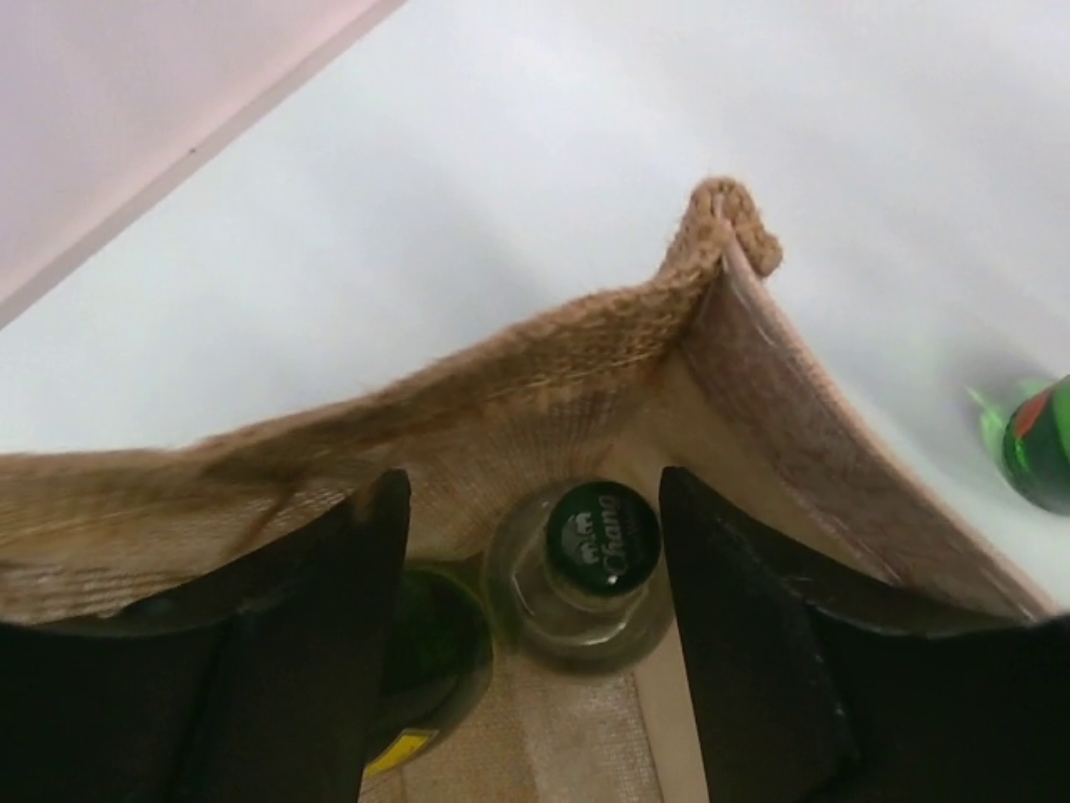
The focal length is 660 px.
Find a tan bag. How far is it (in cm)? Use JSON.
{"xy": [681, 368], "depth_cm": 10.5}
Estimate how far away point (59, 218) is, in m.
0.378
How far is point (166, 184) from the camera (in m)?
0.392
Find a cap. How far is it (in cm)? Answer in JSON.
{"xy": [604, 534], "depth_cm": 15.0}
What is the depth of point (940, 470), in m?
0.306
